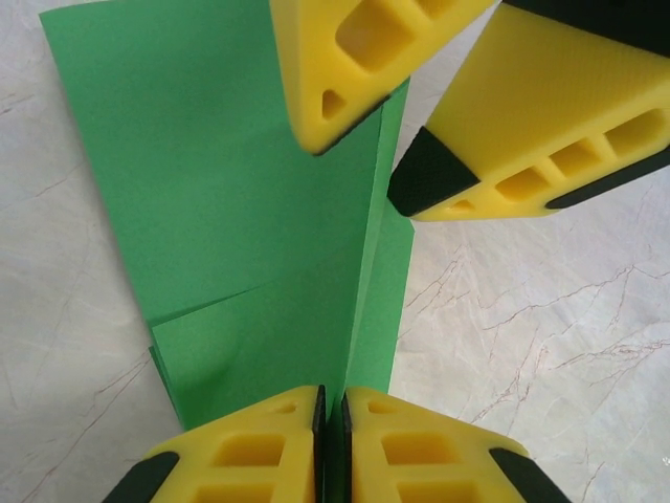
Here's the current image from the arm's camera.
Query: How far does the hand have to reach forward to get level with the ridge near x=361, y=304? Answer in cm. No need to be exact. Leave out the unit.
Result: 4
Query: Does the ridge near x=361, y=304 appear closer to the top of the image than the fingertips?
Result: yes
